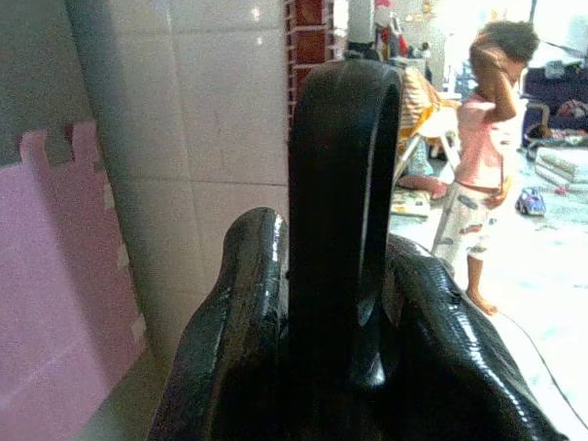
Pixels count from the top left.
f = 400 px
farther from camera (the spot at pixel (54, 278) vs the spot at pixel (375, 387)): The spot at pixel (54, 278)
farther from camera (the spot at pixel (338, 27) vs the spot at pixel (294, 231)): The spot at pixel (338, 27)
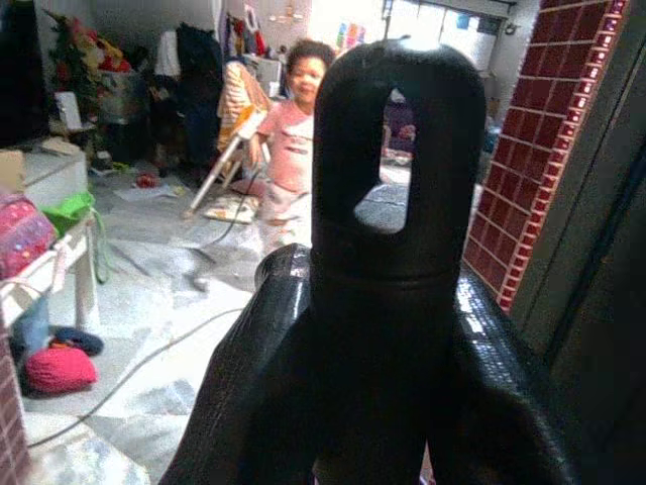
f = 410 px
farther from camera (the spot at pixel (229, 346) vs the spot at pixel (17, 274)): The spot at pixel (17, 274)
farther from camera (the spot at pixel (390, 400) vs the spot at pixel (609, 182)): The spot at pixel (609, 182)
